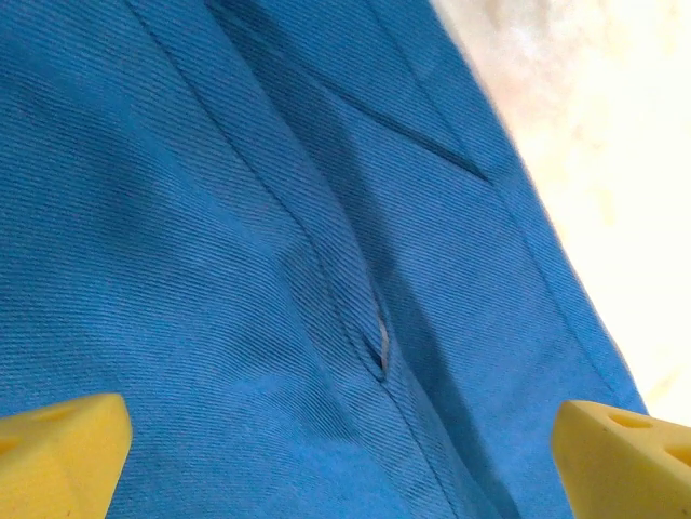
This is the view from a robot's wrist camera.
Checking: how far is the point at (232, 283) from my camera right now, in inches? About 5.4 in.
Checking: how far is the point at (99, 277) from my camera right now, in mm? Around 124 mm.
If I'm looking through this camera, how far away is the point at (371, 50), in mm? Depth: 135 mm.
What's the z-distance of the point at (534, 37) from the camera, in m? 0.160 m or so.
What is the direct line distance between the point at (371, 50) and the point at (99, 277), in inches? My estimate is 4.3 in.
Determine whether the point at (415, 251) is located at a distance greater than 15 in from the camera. No.
